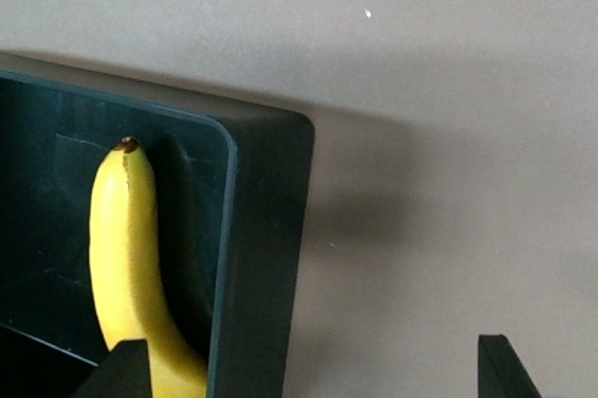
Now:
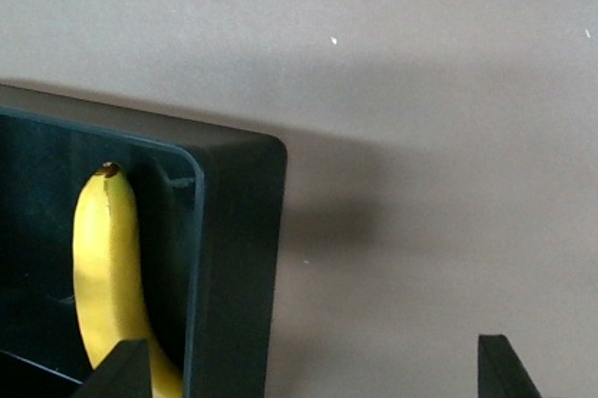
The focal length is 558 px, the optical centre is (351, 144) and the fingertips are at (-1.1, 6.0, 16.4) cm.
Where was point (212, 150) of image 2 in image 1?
[244, 122]
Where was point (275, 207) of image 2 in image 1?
[301, 187]
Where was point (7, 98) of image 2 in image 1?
[23, 67]
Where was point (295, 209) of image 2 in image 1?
[321, 190]
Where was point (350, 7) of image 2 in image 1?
out of view
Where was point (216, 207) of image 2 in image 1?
[246, 183]
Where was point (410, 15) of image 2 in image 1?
out of view
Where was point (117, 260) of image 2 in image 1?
[134, 240]
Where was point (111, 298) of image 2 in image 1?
[128, 278]
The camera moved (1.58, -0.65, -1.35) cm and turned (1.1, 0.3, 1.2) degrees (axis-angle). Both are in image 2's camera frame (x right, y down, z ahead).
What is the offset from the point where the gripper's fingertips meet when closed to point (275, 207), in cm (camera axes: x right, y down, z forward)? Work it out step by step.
Match in image 1: (301, 187)
Lens distortion: small
Without the rotation = (301, 187) rotated by (-1.1, -0.3, -1.2) degrees = (299, 199)
Shift in x = 299 - 275 = 24 px
Pixels from centre = 299 - 351 = -52 px
Depth = (focal length · move right - pixels from centre · move ahead) / shift = (558 · 1.58 - (-52) · (-1.35)) / 24 = (881.64 - 70.2) / 24 = 811.44 / 24 = 33.8 cm
Right of the camera = (x - centre x) · depth / focal length = (275 - 351) · 33.8 / 558 = -4.6 cm
Down from the camera = (y - centre y) · depth / focal length = (207 - 144) · 33.8 / 558 = 3.8 cm
From the fingertips = (right, down, depth) - fingertips = (-4.6, 3.8, 33.8) - (-1.1, 6.0, 16.4) = (-3.5, -2.2, 17.4) cm
Is that point where the fingertips would close? no
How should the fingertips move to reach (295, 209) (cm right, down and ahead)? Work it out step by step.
Match in image 1: (321, 190)
Lens distortion: small
Without the rotation = (321, 190) rotated by (-1.1, -0.3, -1.2) degrees = (319, 201)
Shift in x = 319 - 295 = 24 px
Pixels from centre = 319 - 351 = -32 px
Depth = (focal length · move right - pixels from centre · move ahead) / shift = (558 · 1.58 - (-32) · (-1.35)) / 24 = (881.64 - 43.2) / 24 = 838.44 / 24 = 34.9 cm
Right of the camera = (x - centre x) · depth / focal length = (295 - 351) · 34.9 / 558 = -3.5 cm
Down from the camera = (y - centre y) · depth / focal length = (209 - 144) · 34.9 / 558 = 4.1 cm
From the fingertips = (right, down, depth) - fingertips = (-3.5, 4.1, 34.9) - (-1.1, 6.0, 16.4) = (-2.4, -1.9, 18.5) cm
Is that point where the fingertips would close? no
